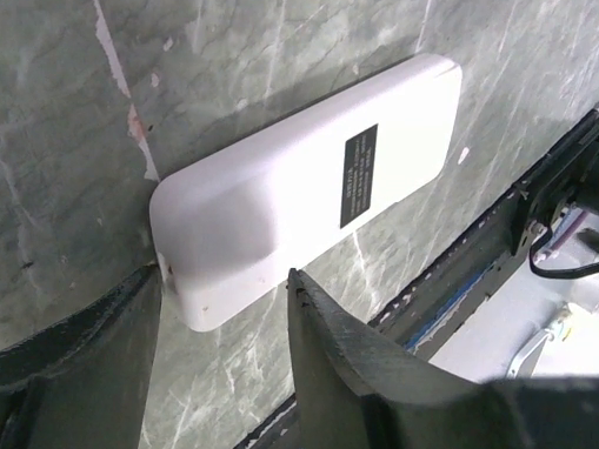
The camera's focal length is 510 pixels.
When pixel column 137, row 323 and pixel column 561, row 66 are compared by camera distance, the farther is pixel column 561, row 66.
Depth-wise, pixel column 5, row 228 exceeds pixel column 433, row 380 by 3.8 centimetres.
Between pixel column 145, row 243 and pixel column 468, row 305, the one that lies farther from the camera is pixel column 468, row 305.
Relative to the camera, pixel column 170, row 310 sits at a depth of 16.7 centimetres.
The direct distance between pixel column 145, row 243 and pixel column 561, row 66 works out to 29.8 centimetres.
